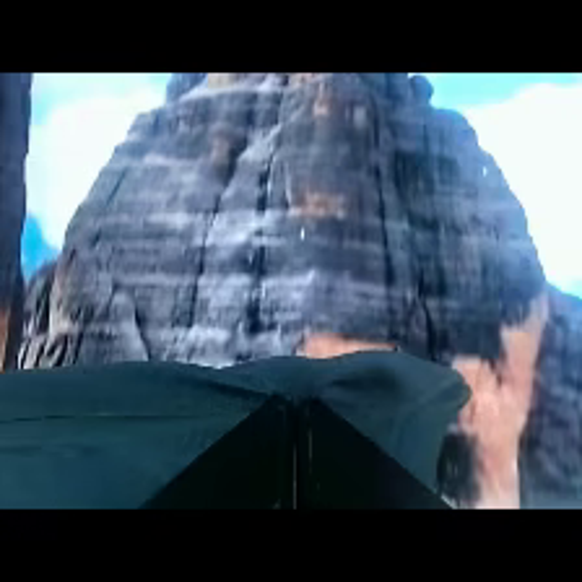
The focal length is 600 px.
Pixel (391, 492) and pixel (268, 430): which one is nearer to the camera?
Answer: pixel (391, 492)
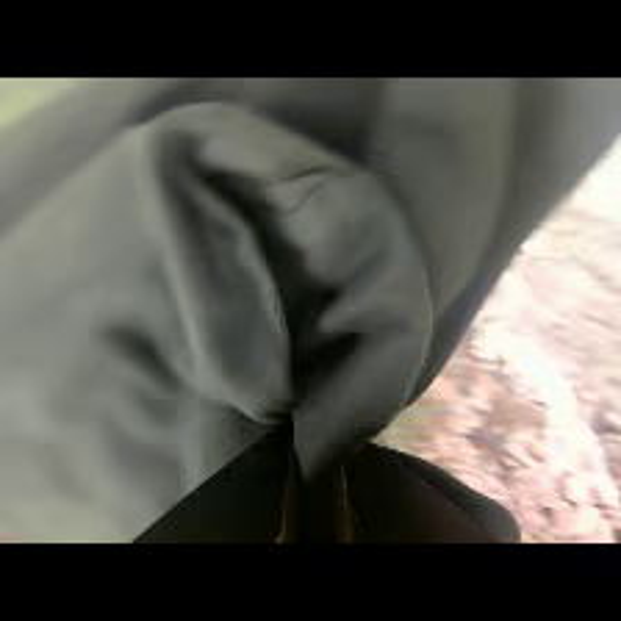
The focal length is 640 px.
Pixel (383, 497) and pixel (591, 483): which one is nearer to the camera?
Answer: pixel (383, 497)
